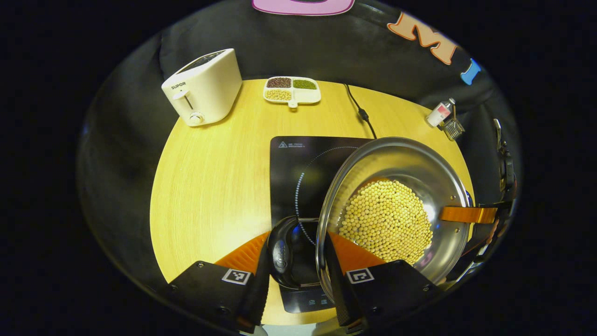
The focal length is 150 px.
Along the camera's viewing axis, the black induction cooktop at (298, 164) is 0.207 metres out.
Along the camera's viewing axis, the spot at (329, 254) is 0.098 metres out.
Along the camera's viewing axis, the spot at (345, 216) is 0.179 metres out.
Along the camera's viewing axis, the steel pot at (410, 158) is 0.175 metres out.
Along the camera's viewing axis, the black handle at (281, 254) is 0.107 metres out.
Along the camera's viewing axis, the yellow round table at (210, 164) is 0.234 metres out.
